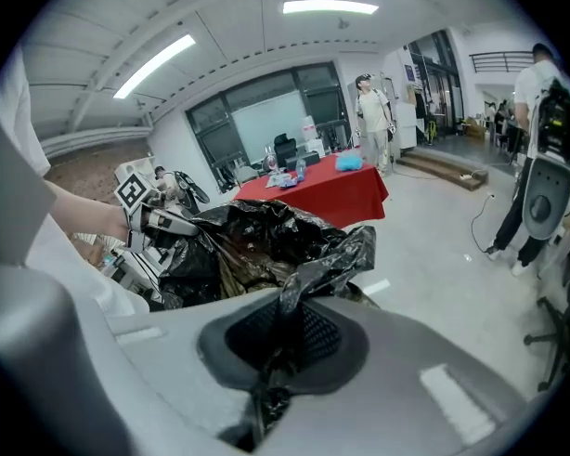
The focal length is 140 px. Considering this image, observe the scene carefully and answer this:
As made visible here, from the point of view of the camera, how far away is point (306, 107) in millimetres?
2520

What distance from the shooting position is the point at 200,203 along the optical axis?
3068mm

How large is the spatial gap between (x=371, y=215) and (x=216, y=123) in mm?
3614

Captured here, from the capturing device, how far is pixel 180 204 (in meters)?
2.377

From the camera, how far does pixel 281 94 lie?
2.350 m

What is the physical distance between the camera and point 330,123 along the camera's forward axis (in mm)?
2729

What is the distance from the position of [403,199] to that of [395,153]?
6.043ft

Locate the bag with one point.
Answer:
(315, 261)

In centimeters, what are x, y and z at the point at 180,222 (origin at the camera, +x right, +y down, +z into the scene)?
(-22.1, -1.0, 25.6)

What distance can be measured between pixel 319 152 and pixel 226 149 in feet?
7.019

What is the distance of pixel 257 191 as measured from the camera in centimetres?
82.2

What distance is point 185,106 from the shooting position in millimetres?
2055

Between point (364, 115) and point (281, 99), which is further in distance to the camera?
point (281, 99)

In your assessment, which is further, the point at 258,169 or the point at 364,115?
the point at 258,169

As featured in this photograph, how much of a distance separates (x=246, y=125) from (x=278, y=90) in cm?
108.1

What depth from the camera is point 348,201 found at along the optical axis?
0.658 meters

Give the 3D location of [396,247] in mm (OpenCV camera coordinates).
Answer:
(992, 183, 1054)
